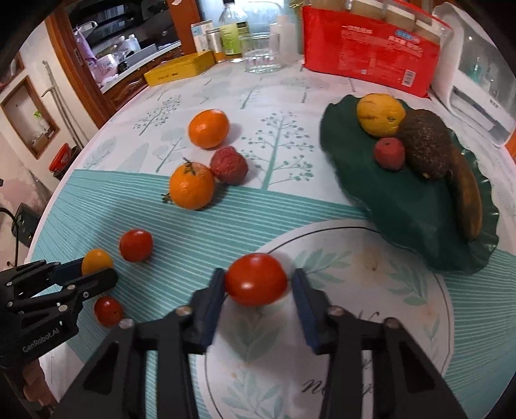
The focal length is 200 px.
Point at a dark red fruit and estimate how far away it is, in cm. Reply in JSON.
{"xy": [229, 165], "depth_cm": 15.0}
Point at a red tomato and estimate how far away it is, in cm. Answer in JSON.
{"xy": [256, 279], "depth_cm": 10.7}
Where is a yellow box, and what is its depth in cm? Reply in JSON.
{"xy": [180, 69], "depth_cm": 35.1}
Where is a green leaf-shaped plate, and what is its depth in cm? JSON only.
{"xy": [387, 200], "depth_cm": 13.6}
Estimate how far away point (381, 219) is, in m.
0.114
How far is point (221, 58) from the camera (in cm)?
39.5
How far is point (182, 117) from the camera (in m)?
0.253
